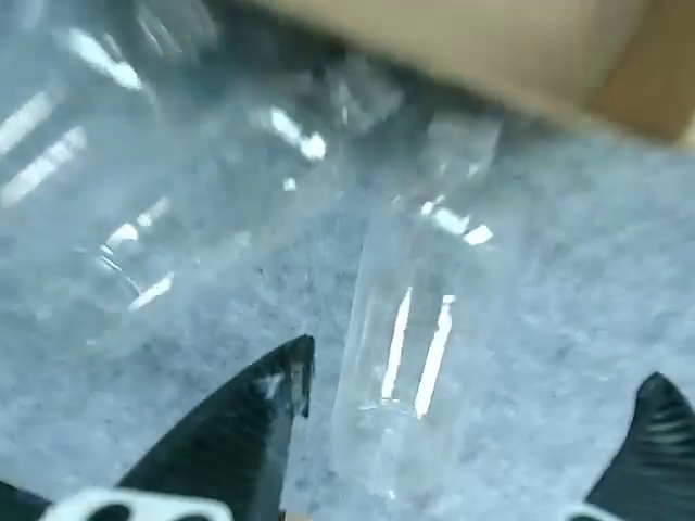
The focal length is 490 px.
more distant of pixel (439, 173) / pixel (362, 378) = Pixel (362, 378).
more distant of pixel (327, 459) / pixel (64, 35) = Pixel (327, 459).
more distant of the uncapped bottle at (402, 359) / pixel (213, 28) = The uncapped bottle at (402, 359).
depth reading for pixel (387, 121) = 14.4cm.
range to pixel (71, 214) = 15.5cm.
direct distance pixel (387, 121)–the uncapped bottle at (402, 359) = 8.1cm.
